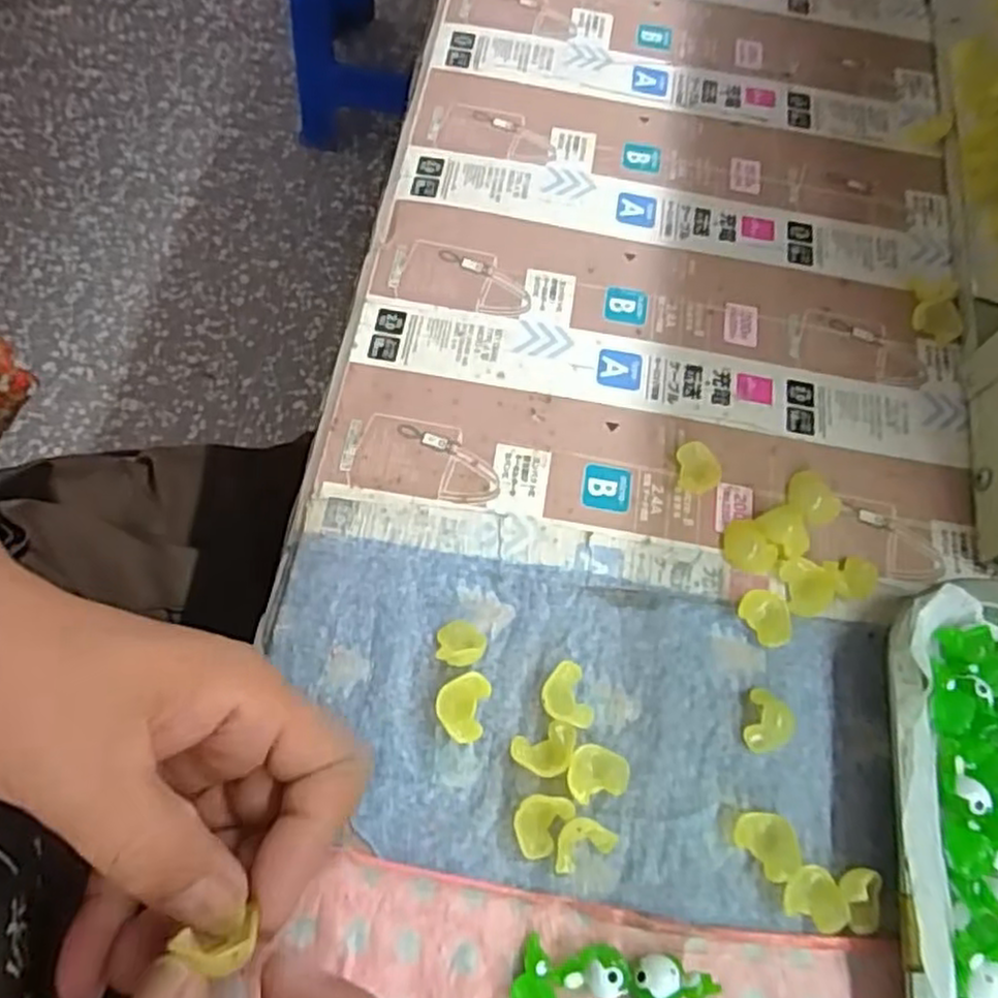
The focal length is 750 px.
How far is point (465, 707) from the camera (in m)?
0.270
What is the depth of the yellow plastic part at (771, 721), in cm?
28.3
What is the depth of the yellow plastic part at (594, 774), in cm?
26.8
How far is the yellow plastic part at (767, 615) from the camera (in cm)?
29.8
